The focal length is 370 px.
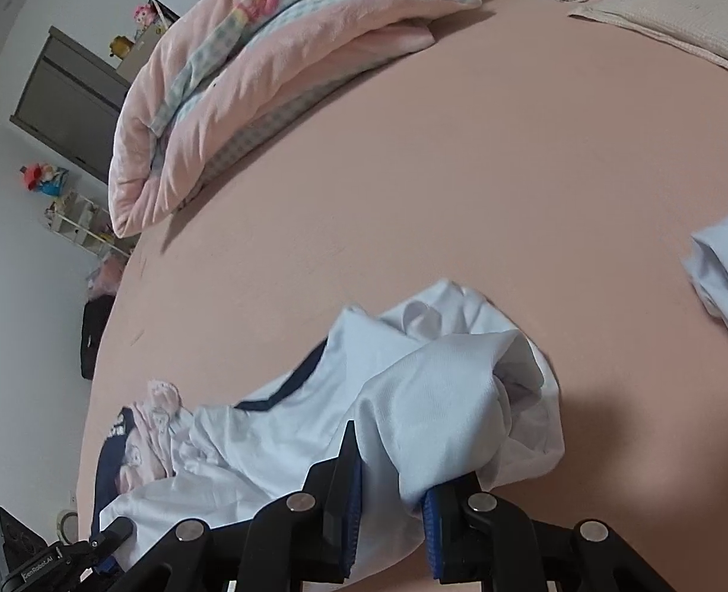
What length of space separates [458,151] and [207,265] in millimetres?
458

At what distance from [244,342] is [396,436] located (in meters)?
0.336

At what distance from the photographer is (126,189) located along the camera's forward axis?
2.369 feet

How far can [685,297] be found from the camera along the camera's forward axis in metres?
0.143

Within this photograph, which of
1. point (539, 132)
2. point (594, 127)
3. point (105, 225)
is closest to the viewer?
point (594, 127)

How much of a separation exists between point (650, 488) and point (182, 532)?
0.617ft

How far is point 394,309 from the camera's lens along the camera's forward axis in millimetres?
262

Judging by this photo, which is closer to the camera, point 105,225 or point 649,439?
point 649,439

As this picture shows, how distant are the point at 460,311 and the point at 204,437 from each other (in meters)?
0.279

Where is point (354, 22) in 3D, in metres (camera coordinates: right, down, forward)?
(-0.026, -0.436, 0.461)

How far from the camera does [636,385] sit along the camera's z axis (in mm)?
144

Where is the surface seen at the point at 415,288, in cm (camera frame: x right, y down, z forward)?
(3.8, -0.6, 27.4)

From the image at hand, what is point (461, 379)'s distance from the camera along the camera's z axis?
0.094 metres

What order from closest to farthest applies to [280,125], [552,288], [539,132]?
[552,288]
[539,132]
[280,125]

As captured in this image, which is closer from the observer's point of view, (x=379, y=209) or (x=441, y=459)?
(x=441, y=459)

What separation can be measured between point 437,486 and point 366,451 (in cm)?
2.3

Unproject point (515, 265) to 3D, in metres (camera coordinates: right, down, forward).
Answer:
(0.099, -0.022, 0.227)

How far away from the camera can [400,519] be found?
0.096m

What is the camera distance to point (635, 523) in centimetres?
11.0

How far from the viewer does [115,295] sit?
2034 millimetres

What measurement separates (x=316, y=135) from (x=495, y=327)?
0.483 metres

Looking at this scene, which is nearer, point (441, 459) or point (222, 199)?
point (441, 459)

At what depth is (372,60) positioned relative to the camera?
54.9 centimetres
